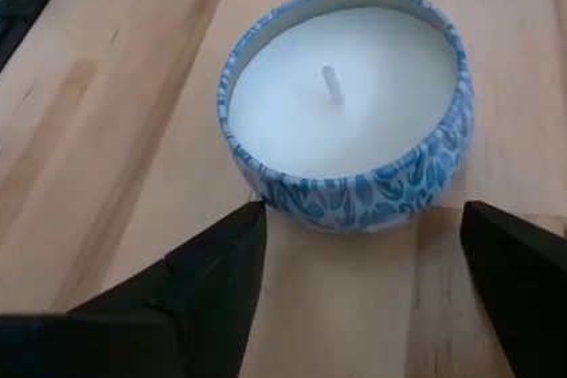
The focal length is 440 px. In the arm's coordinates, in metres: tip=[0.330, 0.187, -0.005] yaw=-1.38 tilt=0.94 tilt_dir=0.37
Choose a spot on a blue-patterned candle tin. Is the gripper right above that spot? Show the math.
Blue-patterned candle tin: pixel (348, 109)
Going straight down, the gripper lands at: (374, 216)
Error right in the image ≈ -0.002 m
Error up in the image ≈ 0.021 m
Image right, in the arm's axes = (cos(yaw), sin(yaw)) = (cos(-1.38), sin(-1.38)) = (0.190, -0.982)
Image up, in the arm's axes = (-sin(yaw), cos(yaw)) = (0.982, 0.190)
Move = error right × image right + error up × image up = -0.002 × (0.190, -0.982) + 0.021 × (0.982, 0.190) = (0.020, 0.006) m
New position = tip + move = (0.330, 0.187) + (0.020, 0.006) = (0.350, 0.193) m
Distance to move = √(0.020² + 0.006²) = 0.021 m
Lined up (within 0.02 m)? 0.021 ≥ 0.02, so no
